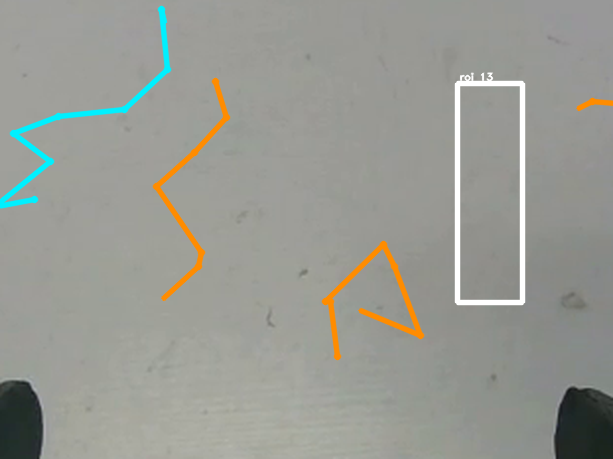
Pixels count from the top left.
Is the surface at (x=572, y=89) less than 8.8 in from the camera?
nope
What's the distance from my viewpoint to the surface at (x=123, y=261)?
around 17.8 in
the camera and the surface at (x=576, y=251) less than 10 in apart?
nope
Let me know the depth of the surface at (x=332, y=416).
around 16.0 in
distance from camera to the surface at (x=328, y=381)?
around 16.2 in
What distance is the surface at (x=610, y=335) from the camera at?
around 15.6 in
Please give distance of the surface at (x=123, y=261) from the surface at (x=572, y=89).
around 9.8 in
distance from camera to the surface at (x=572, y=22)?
around 17.8 in
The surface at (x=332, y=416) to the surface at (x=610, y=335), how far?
around 5.4 in
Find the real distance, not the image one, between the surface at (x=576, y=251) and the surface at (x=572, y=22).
around 4.9 in
